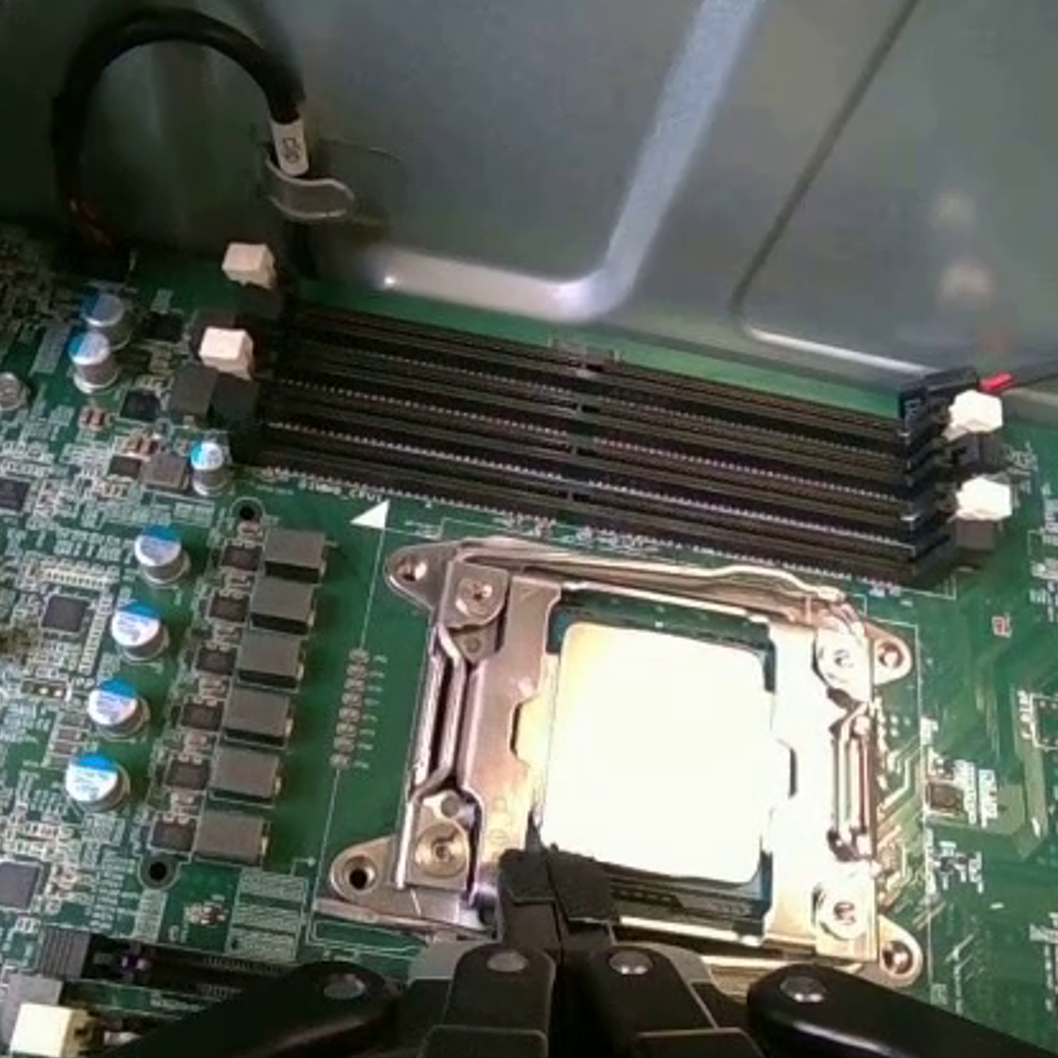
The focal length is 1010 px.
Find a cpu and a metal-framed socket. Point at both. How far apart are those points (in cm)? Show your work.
Cpu: at (659, 745), depth ≈ 17.3 cm
Metal-framed socket: at (439, 753), depth ≈ 17.1 cm
Difference in the image plane ≈ 3.8 cm
Depth difference = 17.3 - 17.1 = 0.2 cm
Total distance = √(difference in the image plane² + depth difference²) = √(3.8² + 0.2²) = 3.8 cm
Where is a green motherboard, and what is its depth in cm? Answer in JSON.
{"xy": [36, 620], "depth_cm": 17.4}
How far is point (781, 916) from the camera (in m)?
0.166
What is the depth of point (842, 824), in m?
0.175
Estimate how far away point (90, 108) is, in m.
0.177
